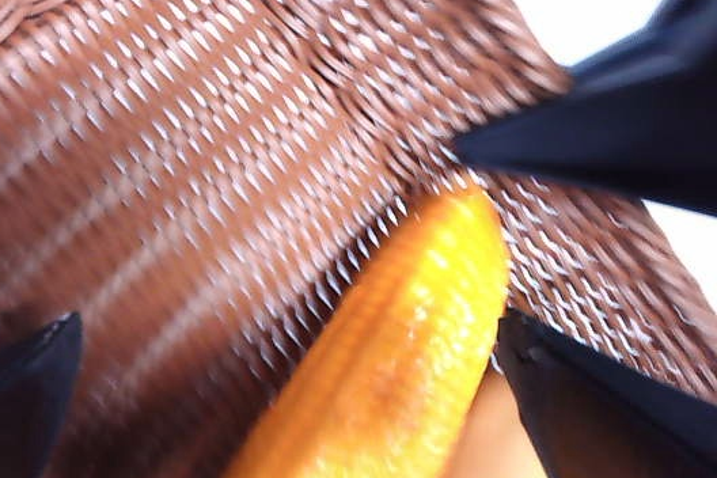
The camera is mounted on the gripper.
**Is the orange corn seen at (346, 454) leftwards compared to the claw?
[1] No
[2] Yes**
[1] No

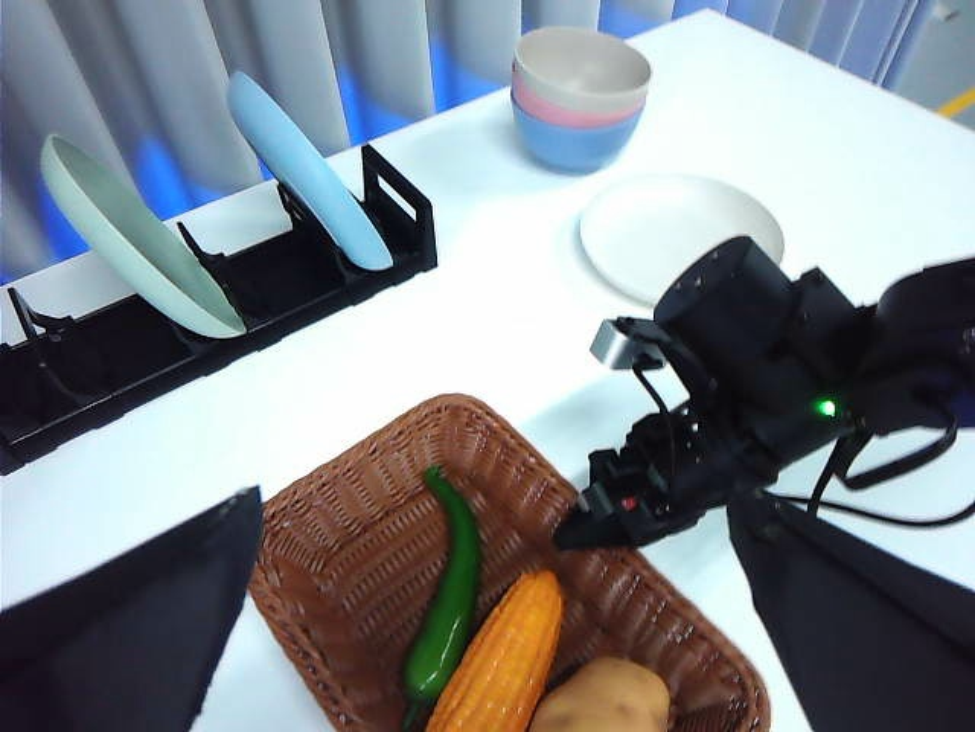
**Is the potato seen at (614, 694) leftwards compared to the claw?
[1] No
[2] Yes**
[1] No

